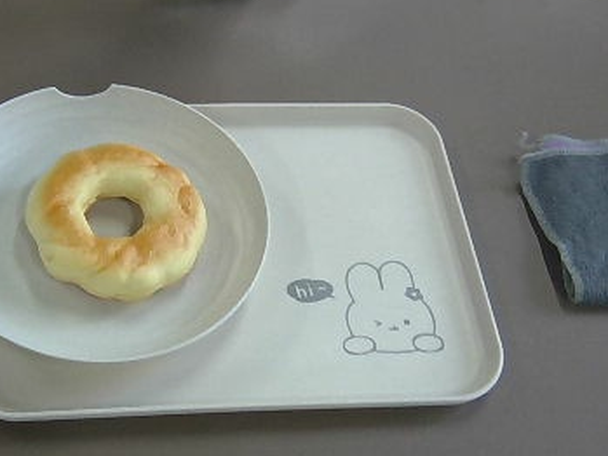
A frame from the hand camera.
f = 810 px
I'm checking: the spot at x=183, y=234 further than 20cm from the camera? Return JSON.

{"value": true}

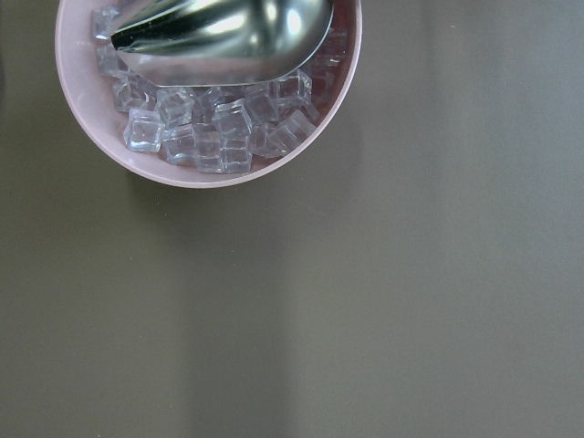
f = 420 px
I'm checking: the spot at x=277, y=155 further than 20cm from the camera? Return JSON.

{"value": true}

